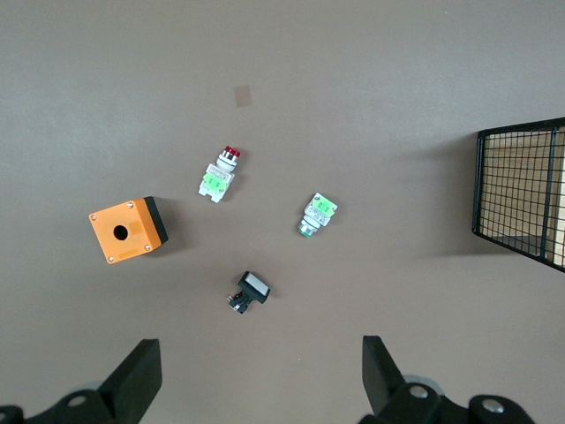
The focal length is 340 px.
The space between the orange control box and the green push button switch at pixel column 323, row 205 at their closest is 229 millimetres.
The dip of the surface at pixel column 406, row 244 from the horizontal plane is 0°.
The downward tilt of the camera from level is 80°.
